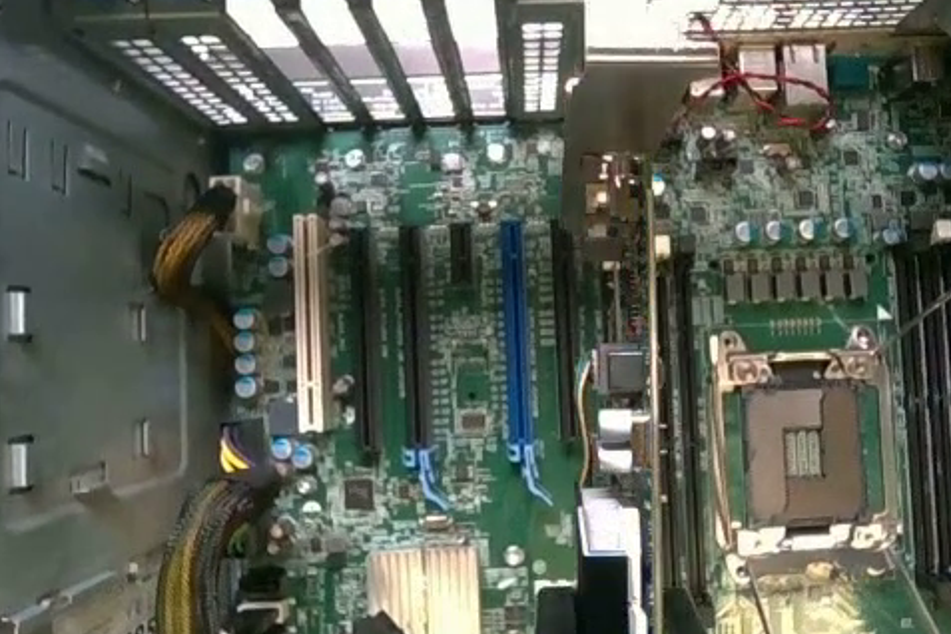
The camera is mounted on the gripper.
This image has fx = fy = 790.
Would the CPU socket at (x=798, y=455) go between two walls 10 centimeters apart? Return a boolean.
true

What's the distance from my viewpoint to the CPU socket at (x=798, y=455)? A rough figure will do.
13 inches

